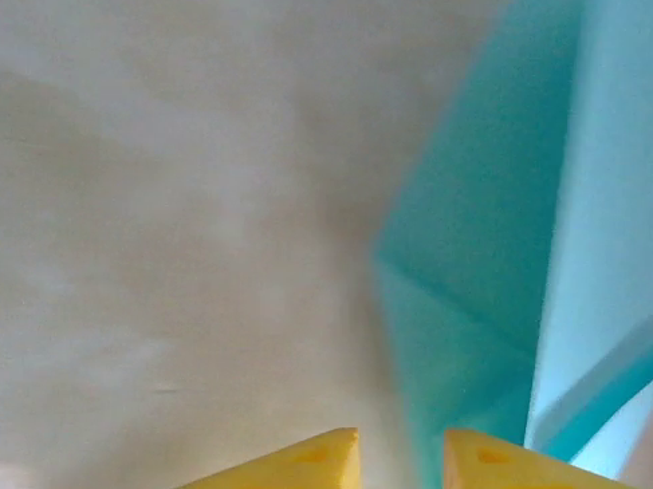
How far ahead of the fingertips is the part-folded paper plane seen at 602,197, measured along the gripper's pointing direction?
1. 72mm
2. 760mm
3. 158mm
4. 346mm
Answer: 1
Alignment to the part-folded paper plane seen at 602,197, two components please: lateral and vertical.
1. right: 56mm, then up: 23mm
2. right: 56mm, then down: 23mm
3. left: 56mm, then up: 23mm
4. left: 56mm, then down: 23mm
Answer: 1
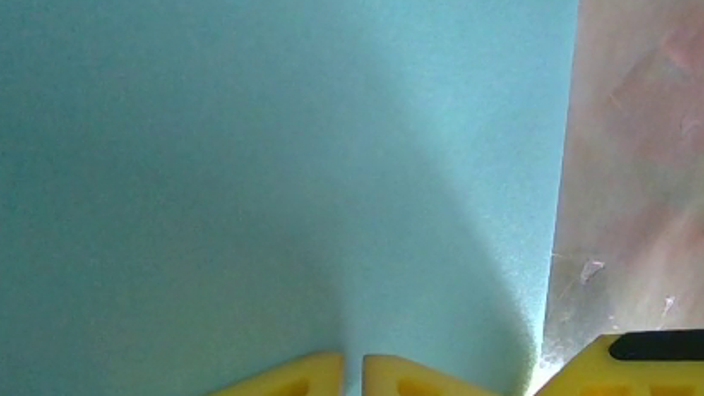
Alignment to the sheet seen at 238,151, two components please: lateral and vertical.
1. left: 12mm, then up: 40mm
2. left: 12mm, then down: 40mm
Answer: 1
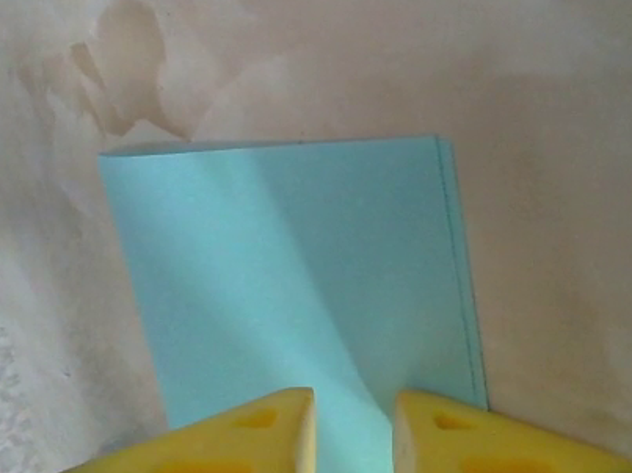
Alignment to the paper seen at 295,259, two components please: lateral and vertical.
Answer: left: 11mm, then up: 18mm
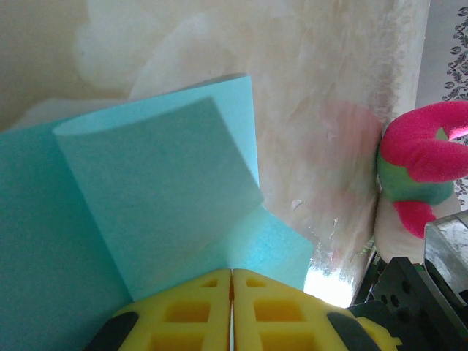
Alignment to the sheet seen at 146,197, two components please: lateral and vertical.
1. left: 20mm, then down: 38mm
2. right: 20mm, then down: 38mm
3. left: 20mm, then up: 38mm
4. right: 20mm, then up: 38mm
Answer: 3
